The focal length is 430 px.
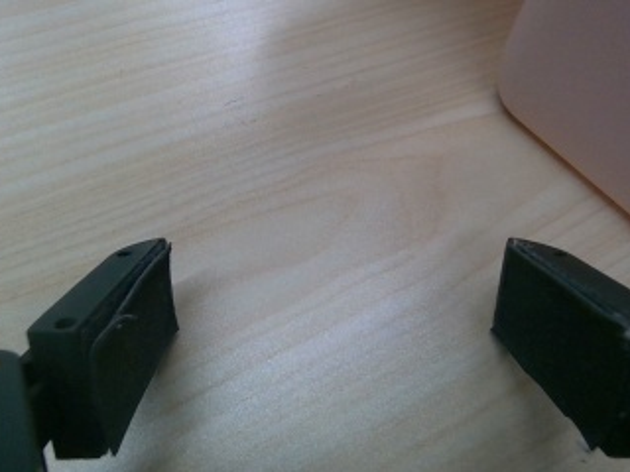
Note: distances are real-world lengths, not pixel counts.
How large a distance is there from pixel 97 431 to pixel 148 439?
0.109ft

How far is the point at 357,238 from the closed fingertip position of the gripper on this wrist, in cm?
1.0

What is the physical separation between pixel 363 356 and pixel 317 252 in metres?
0.029

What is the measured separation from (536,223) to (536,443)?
5.8 centimetres

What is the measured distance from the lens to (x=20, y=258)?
108mm

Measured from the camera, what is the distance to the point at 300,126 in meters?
0.135

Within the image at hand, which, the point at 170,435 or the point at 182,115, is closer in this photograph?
the point at 170,435

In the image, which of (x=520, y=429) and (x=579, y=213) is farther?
(x=579, y=213)

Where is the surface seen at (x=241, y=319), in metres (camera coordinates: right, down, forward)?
(-0.018, 0.021, 0.104)

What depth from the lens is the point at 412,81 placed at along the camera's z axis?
0.147 metres

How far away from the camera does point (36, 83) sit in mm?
138

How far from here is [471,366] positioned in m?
0.102

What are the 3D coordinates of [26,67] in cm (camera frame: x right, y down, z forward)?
(-10.0, -5.8, 14.2)

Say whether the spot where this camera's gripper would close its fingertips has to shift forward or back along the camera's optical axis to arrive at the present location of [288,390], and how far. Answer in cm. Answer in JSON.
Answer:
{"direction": "back", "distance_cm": 1.7}

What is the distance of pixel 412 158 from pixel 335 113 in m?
0.029

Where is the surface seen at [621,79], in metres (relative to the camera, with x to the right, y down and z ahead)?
(0.074, -0.038, 0.107)

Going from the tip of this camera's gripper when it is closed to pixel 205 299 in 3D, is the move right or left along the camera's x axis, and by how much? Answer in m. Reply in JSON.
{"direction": "left", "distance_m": 0.031}

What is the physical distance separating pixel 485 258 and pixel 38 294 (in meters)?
0.116

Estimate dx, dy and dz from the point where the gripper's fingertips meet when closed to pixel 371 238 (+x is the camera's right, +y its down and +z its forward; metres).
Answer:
(0.011, -0.007, 0.003)

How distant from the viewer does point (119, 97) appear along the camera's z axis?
137mm

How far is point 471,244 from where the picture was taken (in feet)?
0.386

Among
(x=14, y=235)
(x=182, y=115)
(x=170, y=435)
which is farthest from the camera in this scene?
(x=182, y=115)

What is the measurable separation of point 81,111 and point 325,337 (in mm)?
106

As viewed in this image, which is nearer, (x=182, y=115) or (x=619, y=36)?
(x=619, y=36)

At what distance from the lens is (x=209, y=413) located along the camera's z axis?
9.3 centimetres

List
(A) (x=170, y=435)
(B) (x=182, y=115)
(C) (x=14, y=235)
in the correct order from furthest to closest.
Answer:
(B) (x=182, y=115) → (C) (x=14, y=235) → (A) (x=170, y=435)

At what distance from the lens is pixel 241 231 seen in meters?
0.116
